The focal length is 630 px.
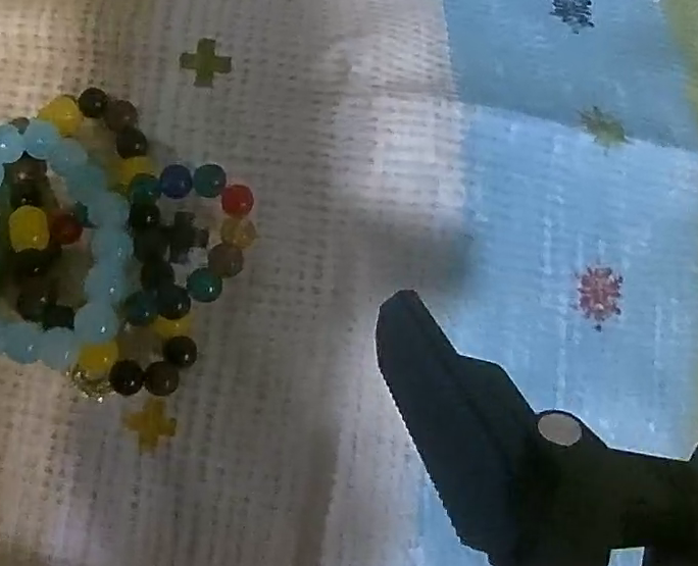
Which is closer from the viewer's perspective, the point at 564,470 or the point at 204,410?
the point at 564,470

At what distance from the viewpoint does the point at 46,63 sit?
17.6cm

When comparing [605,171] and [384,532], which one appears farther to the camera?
[605,171]

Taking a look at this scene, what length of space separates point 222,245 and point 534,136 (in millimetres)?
112

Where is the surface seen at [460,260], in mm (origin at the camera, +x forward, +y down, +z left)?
(194, -6, -35)

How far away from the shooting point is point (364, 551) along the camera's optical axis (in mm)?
174

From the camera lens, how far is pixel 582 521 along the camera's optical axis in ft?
0.241

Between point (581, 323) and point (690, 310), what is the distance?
5.5 cm

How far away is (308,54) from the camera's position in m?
0.195

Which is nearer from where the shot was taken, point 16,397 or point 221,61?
point 16,397

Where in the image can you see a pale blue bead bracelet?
(44, 244)

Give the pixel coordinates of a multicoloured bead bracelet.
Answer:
(182, 234)

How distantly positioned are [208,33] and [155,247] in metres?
0.075

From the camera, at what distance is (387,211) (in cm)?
19.2

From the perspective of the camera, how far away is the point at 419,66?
0.668 feet

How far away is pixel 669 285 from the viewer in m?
0.214

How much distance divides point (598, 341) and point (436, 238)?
2.74 inches

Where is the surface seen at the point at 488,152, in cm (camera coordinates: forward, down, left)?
(20.3, -4.1, -4.7)

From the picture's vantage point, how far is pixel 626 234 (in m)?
0.212
